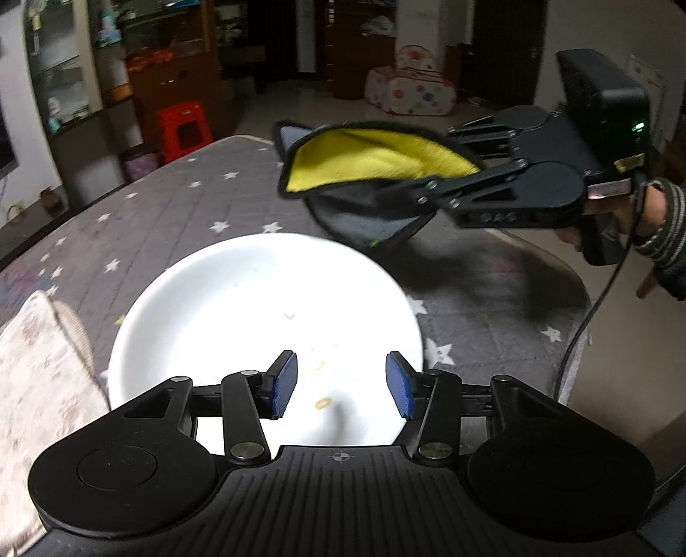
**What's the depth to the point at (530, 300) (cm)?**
It's 27.7 cm away.

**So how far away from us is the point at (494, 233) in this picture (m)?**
Depth: 0.354 m.

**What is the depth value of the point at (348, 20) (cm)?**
Roughly 282.8 cm from the viewpoint.

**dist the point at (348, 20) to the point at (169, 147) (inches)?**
The distance is about 108.5 in.

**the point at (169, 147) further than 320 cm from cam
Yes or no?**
no

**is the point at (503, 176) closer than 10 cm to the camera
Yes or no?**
no

